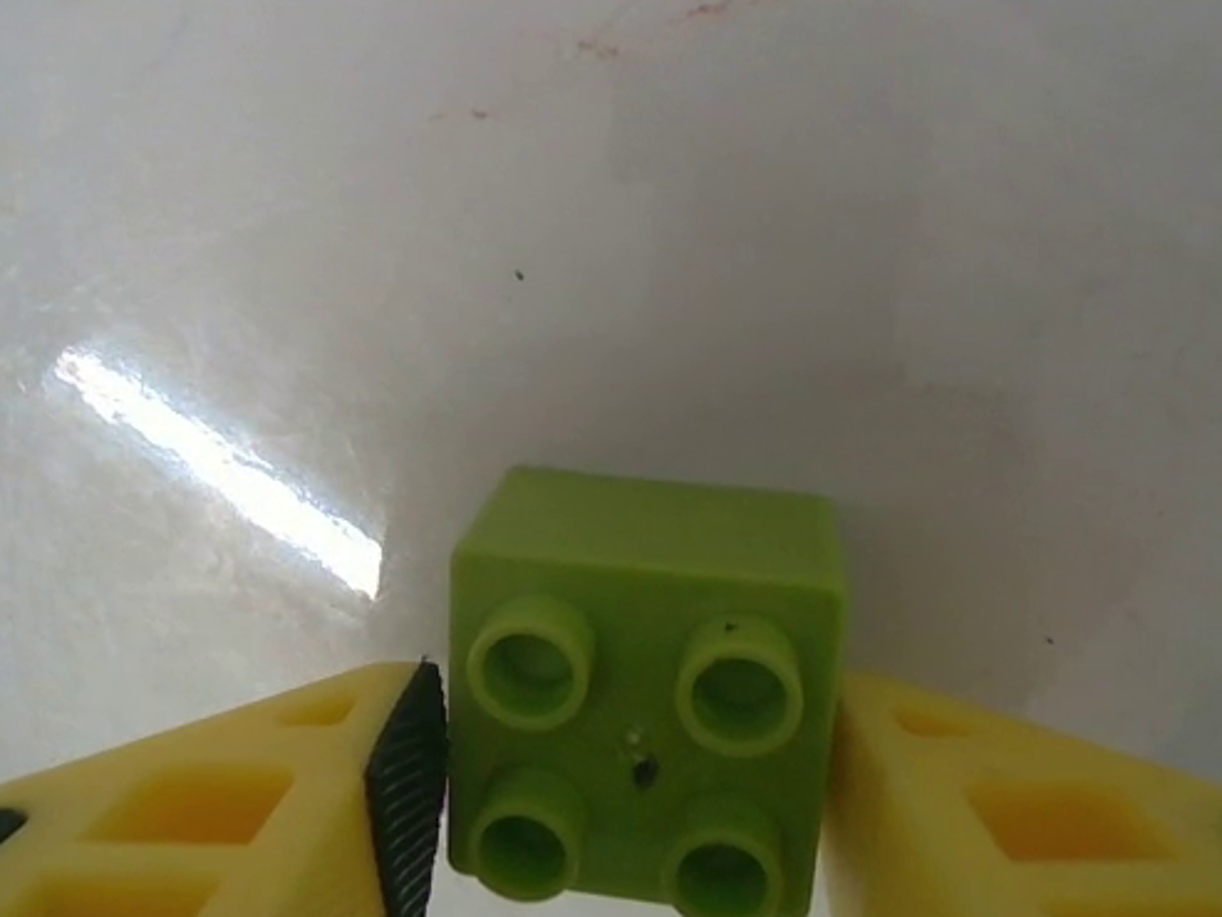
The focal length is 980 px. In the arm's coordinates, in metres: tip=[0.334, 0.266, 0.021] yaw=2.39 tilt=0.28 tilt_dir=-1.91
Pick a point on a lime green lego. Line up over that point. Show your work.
Lime green lego: pixel (648, 628)
Where the gripper would land: (626, 710)
Gap right in the picture ≈ 0.003 m
Gap up in the picture ≈ 0.014 m
Picture right, in the arm's axes = (cos(yaw), sin(yaw)) = (cos(2.39), sin(2.39)) = (-0.731, 0.683)
Picture up, in the arm's axes = (-sin(yaw), cos(yaw)) = (-0.683, -0.731)
Move = gap right * picture right + gap up * picture up = 0.003 * (-0.731, 0.683) + 0.014 * (-0.683, -0.731) = (-0.012, -0.008) m
Target = tip + move = (0.334, 0.266) + (-0.012, -0.008) = (0.322, 0.258) m
Distance to move = sqrt((-0.012)^2 + (-0.008)^2) = 0.014 m
Lined up to begin with (within 0.02 m)? 0.014 < 0.02, so yes
